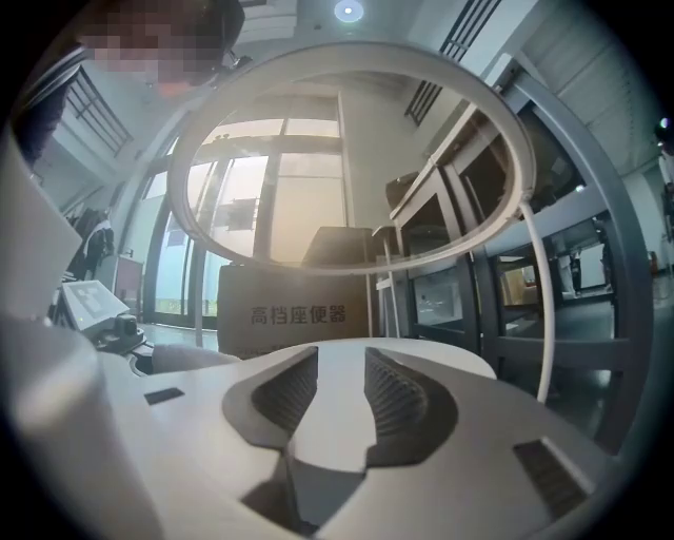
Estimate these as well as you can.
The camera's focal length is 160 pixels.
How far does the camera sit from the point at (306,275)? Answer in m.
Answer: 0.681m.
The point at (466,200) and the cardboard box at (296,307): distance? Answer in m.
Answer: 0.710m.
What is the depth separation between the point at (445,141) and the point at (273,321), the farther of the two? Answer in m.
Answer: 0.254m.
Need depth of the cardboard box at (296,307) from the camera. Answer in m.
Answer: 0.645m.
